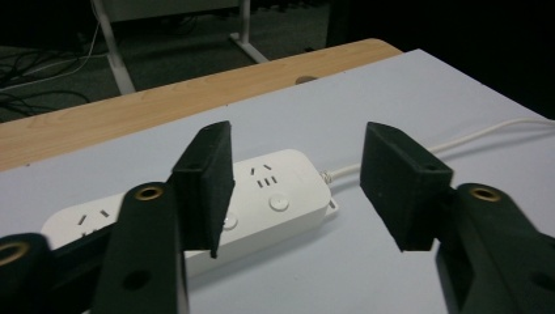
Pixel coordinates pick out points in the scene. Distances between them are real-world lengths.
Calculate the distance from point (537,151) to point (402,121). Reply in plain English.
It's about 173 millimetres.

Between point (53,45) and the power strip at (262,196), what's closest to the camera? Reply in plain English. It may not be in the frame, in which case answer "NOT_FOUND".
Should be the power strip at (262,196).

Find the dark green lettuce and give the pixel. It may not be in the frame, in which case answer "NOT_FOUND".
NOT_FOUND

